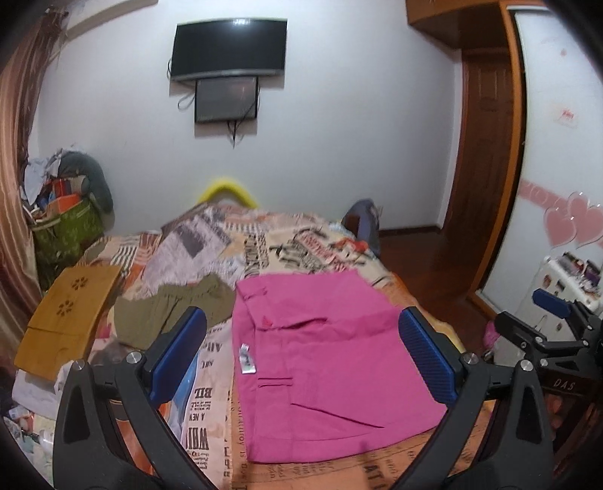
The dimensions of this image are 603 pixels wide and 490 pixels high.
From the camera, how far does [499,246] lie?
102.4cm

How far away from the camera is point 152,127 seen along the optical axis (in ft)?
3.804

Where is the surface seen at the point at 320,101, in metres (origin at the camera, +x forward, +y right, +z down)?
(1.400, 0.121, -0.983)

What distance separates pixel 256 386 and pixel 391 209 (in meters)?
1.994

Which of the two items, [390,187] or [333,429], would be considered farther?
[390,187]

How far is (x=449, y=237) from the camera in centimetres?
208.6

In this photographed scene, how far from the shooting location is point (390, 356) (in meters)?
0.348

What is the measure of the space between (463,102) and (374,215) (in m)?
1.565

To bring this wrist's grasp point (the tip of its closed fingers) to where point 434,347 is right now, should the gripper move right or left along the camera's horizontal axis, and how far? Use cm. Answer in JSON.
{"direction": "right", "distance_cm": 5.5}

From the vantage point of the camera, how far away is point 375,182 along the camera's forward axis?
5.940 ft

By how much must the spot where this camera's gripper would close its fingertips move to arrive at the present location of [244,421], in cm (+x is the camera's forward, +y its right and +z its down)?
(7.9, -7.0, 17.8)

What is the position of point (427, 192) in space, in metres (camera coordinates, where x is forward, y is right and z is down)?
(2.026, 1.233, -0.498)

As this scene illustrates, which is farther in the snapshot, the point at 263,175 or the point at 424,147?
the point at 424,147

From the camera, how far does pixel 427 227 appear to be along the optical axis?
87.56 inches

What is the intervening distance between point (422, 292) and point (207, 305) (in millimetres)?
1361

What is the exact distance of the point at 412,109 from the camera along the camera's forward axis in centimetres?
158.4

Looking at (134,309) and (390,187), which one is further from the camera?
(390,187)

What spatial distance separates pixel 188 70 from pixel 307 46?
0.818 meters

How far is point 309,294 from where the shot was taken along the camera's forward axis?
1.563 feet

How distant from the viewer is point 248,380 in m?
0.269

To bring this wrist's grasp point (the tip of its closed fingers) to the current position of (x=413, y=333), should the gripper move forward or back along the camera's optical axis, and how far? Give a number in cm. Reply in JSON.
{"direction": "back", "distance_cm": 3.6}

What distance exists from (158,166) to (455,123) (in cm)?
263.4

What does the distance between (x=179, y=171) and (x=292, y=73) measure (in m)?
1.011

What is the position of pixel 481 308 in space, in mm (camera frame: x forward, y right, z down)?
(1133, 1159, 424)

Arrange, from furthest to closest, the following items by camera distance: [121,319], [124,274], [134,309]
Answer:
1. [124,274]
2. [134,309]
3. [121,319]

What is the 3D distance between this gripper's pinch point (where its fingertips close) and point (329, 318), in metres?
0.305

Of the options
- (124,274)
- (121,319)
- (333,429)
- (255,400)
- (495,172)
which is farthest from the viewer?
(495,172)
